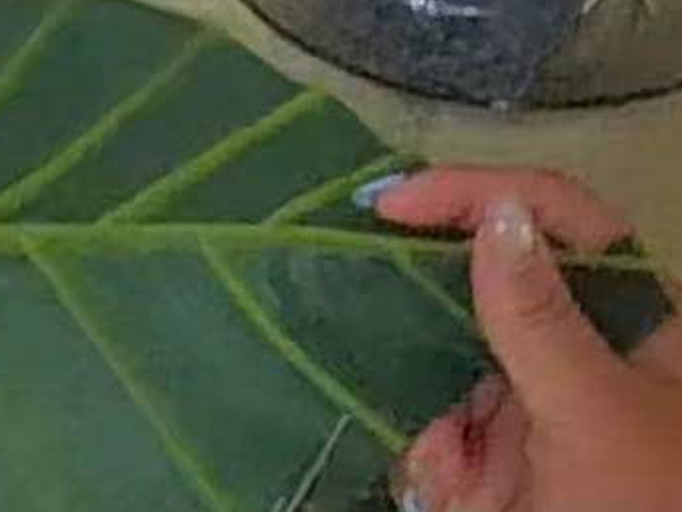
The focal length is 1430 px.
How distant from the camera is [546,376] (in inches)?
11.26

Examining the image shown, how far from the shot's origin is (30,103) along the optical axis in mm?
331

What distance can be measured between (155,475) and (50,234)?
5.4 cm

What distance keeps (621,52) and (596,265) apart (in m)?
0.202

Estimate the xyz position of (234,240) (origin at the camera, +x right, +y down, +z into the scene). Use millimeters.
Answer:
(-22, -3, 298)

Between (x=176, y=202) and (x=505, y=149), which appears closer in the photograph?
(x=176, y=202)

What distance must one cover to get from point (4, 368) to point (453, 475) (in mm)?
99

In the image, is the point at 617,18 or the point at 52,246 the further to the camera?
the point at 617,18

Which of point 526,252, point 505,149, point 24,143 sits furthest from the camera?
point 505,149

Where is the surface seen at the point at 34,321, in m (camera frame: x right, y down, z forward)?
(-0.063, 0.013, 0.299)

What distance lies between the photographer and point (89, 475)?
0.296 meters

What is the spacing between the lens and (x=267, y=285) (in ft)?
0.980

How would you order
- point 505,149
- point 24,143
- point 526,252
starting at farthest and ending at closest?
point 505,149
point 24,143
point 526,252

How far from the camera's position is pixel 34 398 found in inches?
11.73

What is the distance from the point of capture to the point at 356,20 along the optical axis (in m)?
0.471

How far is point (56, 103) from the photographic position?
331mm

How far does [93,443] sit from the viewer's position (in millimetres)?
297

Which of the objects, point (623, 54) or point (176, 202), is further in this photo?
point (623, 54)

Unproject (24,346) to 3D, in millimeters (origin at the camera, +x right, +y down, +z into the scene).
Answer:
(-65, 19, 299)

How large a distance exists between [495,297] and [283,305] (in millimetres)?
44

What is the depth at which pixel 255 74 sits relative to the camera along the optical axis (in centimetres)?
33.3
